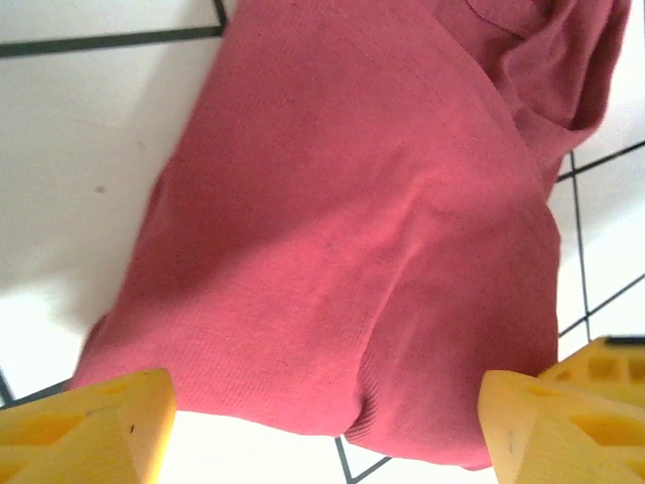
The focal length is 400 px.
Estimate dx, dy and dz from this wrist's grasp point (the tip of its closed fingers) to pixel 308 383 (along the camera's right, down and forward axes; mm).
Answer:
(-6, 15, 48)

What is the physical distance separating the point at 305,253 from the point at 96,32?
96 mm

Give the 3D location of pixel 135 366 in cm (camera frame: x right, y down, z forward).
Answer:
(-5.3, 3.5, 11.3)

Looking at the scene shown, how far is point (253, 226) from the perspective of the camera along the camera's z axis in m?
0.13

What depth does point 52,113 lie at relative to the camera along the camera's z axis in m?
0.12

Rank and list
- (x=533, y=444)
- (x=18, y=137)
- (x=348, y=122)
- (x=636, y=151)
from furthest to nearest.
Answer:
(x=636, y=151) → (x=348, y=122) → (x=18, y=137) → (x=533, y=444)

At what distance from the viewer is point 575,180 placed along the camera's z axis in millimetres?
250

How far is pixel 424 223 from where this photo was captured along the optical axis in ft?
0.57

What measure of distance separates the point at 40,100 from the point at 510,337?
0.670 ft

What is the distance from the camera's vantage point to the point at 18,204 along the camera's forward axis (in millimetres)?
117

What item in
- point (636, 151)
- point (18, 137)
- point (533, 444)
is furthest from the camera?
point (636, 151)

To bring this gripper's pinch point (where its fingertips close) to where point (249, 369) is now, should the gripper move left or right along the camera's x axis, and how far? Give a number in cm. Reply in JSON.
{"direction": "left", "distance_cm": 2.5}

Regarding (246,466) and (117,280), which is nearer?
(117,280)

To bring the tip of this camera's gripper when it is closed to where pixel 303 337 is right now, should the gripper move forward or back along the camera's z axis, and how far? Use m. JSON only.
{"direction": "forward", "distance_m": 0.047}

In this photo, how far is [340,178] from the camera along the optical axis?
0.15 m

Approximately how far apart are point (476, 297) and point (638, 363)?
64 millimetres

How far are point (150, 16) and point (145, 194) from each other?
57mm

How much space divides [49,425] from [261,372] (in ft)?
0.22

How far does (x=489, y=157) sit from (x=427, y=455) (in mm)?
136

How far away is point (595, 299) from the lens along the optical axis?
0.27 m

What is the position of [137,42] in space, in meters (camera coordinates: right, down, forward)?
(-0.059, -0.065, 0.127)

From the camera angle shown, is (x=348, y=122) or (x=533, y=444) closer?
(x=533, y=444)

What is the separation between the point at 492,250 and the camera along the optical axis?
0.19 m

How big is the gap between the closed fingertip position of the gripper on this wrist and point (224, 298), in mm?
47

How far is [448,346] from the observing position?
175 mm

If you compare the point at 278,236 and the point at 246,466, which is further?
the point at 246,466

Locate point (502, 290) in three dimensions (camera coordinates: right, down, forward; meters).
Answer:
(0.087, 0.022, 0.190)
